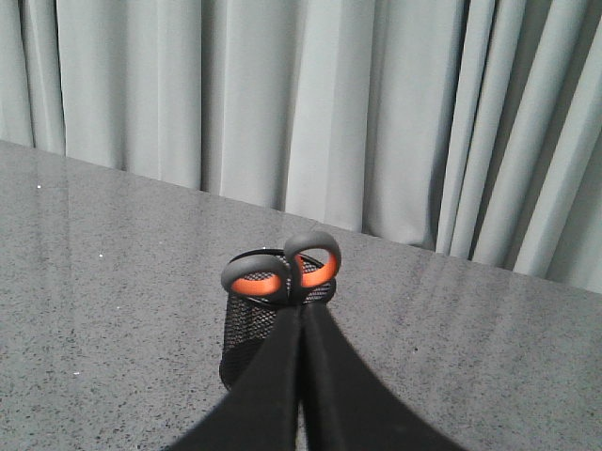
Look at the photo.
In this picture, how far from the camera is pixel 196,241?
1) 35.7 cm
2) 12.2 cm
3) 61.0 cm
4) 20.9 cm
3)
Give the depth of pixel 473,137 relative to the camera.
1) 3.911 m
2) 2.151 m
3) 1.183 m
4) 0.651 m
4)
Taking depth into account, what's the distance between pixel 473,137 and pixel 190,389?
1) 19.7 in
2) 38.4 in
1)
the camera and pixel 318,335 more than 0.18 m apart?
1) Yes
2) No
2)
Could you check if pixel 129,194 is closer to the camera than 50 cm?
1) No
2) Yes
1)
